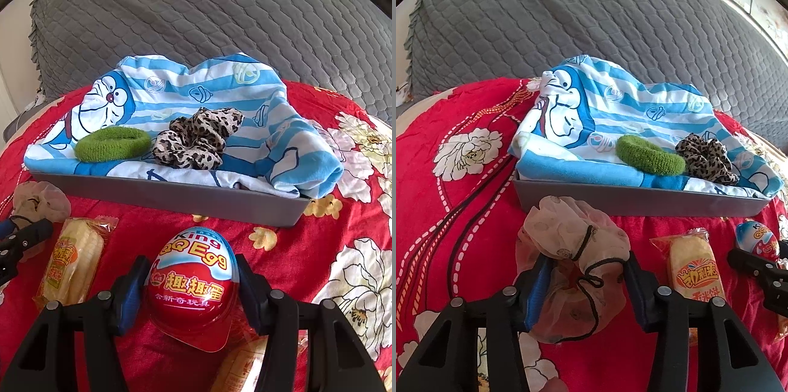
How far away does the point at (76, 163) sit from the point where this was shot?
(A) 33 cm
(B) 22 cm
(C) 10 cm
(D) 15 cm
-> D
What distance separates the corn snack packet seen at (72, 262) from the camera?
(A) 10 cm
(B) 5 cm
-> A
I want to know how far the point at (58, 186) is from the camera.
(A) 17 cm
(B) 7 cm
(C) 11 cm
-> A
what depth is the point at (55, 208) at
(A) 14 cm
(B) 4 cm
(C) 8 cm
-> A
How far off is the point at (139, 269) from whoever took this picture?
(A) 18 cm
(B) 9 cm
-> B
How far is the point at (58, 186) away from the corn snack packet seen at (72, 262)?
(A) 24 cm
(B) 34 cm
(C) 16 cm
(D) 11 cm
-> D
